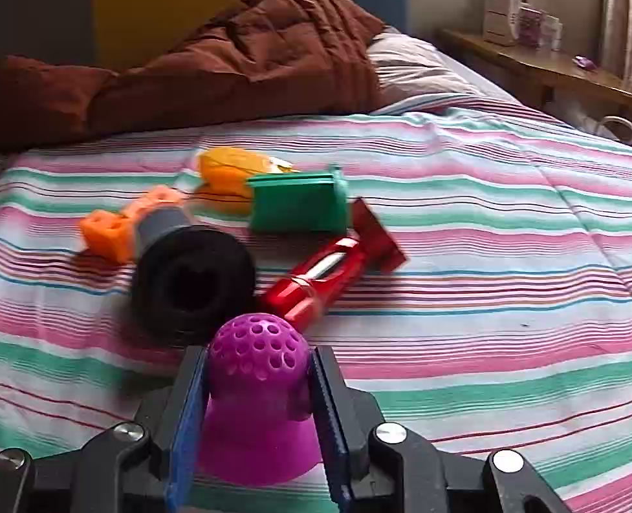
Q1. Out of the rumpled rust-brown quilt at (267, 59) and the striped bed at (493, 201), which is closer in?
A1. striped bed

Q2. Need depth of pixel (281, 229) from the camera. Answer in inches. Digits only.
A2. 9.5

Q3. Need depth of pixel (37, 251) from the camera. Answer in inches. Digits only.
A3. 8.6

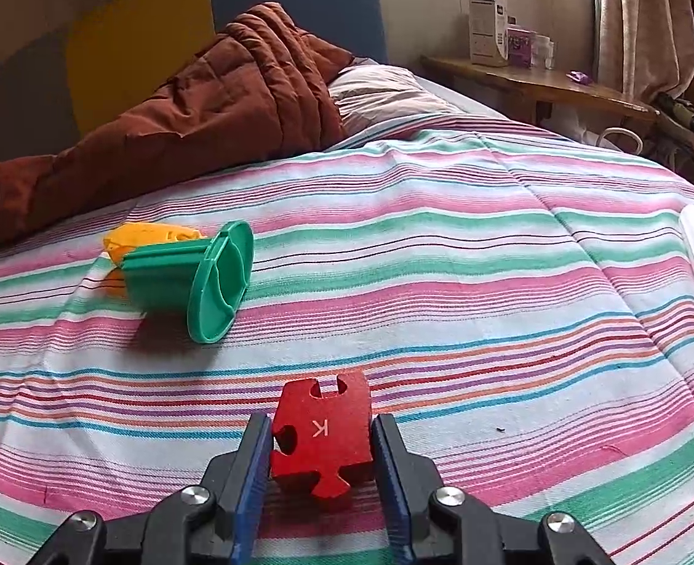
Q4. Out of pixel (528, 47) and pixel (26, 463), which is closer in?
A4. pixel (26, 463)

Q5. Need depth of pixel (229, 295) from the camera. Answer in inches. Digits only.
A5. 6.9

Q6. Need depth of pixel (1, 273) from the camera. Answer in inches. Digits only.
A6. 9.1

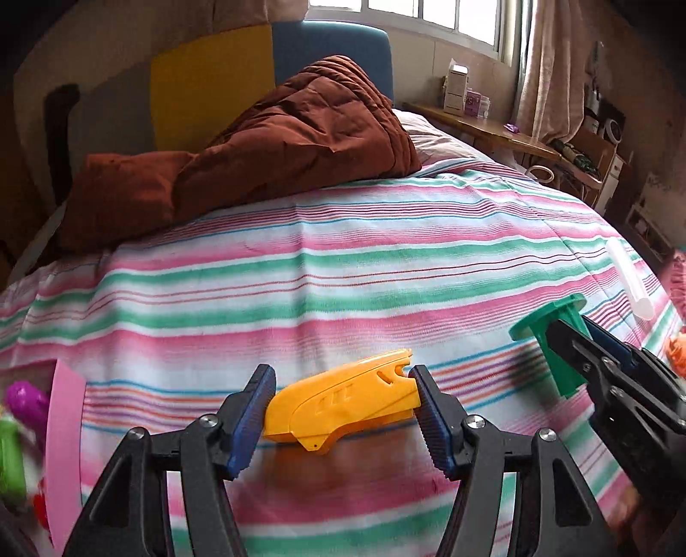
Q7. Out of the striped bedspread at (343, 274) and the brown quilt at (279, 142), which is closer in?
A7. striped bedspread

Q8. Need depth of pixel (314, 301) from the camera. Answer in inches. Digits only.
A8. 6.7

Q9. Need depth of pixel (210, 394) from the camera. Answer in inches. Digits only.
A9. 4.9

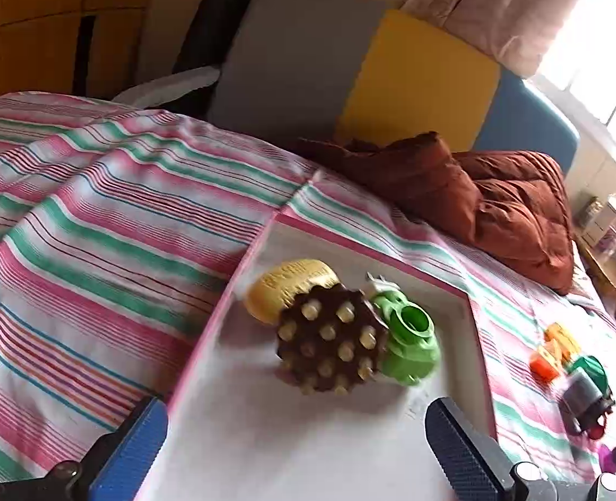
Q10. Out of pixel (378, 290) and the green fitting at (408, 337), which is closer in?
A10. green fitting at (408, 337)

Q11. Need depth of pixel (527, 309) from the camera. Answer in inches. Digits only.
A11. 15.2

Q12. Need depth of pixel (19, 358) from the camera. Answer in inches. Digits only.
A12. 5.4

